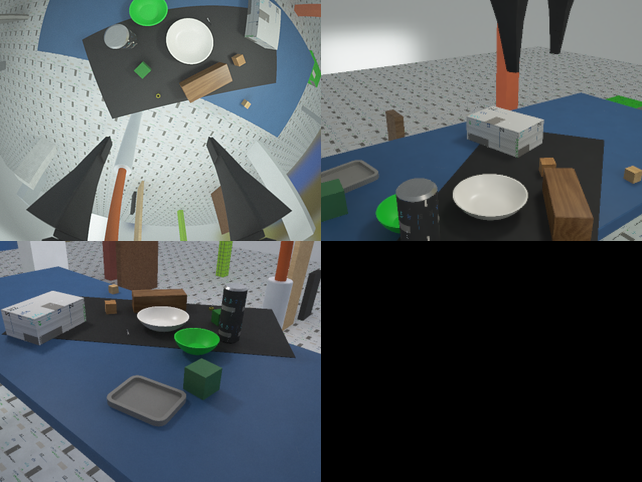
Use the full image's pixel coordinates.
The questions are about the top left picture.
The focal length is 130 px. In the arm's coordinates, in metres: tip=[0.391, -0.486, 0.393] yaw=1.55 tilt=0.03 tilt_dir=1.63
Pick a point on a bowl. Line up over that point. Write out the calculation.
Bowl: at (189, 41)
Spot straight below the gripper: (157, 78)
Error right in the picture ≈ 0.095 m
Error up in the picture ≈ 0.120 m
Picture right, in the arm's axes = (cos(yaw), sin(yaw)) = (cos(1.55), sin(1.55)) = (0.021, 1.000)
Picture up, in the arm's axes = (-sin(yaw), cos(yaw)) = (-1.000, 0.021)
Move = error right × picture right + error up × picture up = 0.095 × (0.021, 1.000) + 0.120 × (-1.000, 0.021) = (-0.118, 0.098) m
New position = tip + move = (0.391, -0.486) + (-0.118, 0.098) = (0.273, -0.388) m
Distance to move = √((-0.118)² + 0.098²) = 0.153 m
Lined up before the move (within 0.02 m)? 0.153 ≥ 0.02, so no
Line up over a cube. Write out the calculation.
Cube: at (142, 69)
Spot straight below the gripper: (157, 78)
Error right in the picture ≈ -0.040 m
Error up in the picture ≈ 0.033 m
Picture right, in the arm's axes = (cos(yaw), sin(yaw)) = (cos(1.55), sin(1.55)) = (0.021, 1.000)
Picture up, in the arm's axes = (-sin(yaw), cos(yaw)) = (-1.000, 0.021)
Move = error right × picture right + error up × picture up = -0.040 × (0.021, 1.000) + 0.033 × (-1.000, 0.021) = (-0.034, -0.039) m
New position = tip + move = (0.391, -0.486) + (-0.034, -0.039) = (0.357, -0.525) m
Distance to move = √((-0.034)² + (-0.039)²) = 0.052 m
Lined up before the move (within 0.02 m)? 0.052 ≥ 0.02, so no
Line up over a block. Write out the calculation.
Block: at (206, 82)
Spot straight below the gripper: (157, 78)
Error right in the picture ≈ 0.139 m
Error up in the picture ≈ 0.006 m (as if seen from straight overhead; perspective puts the point's pixel below the landing spot)
Picture right, in the arm's axes = (cos(yaw), sin(yaw)) = (cos(1.55), sin(1.55)) = (0.021, 1.000)
Picture up, in the arm's axes = (-sin(yaw), cos(yaw)) = (-1.000, 0.021)
Move = error right × picture right + error up × picture up = 0.139 × (0.021, 1.000) + 0.006 × (-1.000, 0.021) = (-0.003, 0.139) m
New position = tip + move = (0.391, -0.486) + (-0.003, 0.139) = (0.388, -0.347) m
Distance to move = √((-0.003)² + 0.139²) = 0.139 m
Lined up before the move (within 0.02 m)? 0.139 ≥ 0.02, so no
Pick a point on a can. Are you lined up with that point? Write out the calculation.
Can: at (120, 37)
Spot straight below the gripper: (157, 78)
Error right in the picture ≈ -0.073 m
Error up in the picture ≈ 0.116 m
Picture right, in the arm's axes = (cos(yaw), sin(yaw)) = (cos(1.55), sin(1.55)) = (0.021, 1.000)
Picture up, in the arm's axes = (-sin(yaw), cos(yaw)) = (-1.000, 0.021)
Move = error right × picture right + error up × picture up = -0.073 × (0.021, 1.000) + 0.116 × (-1.000, 0.021) = (-0.118, -0.071) m
New position = tip + move = (0.391, -0.486) + (-0.118, -0.071) = (0.273, -0.557) m
Distance to move = √((-0.118)² + (-0.071)²) = 0.138 m
Lined up (within 0.02 m)? 0.138 ≥ 0.02, so no
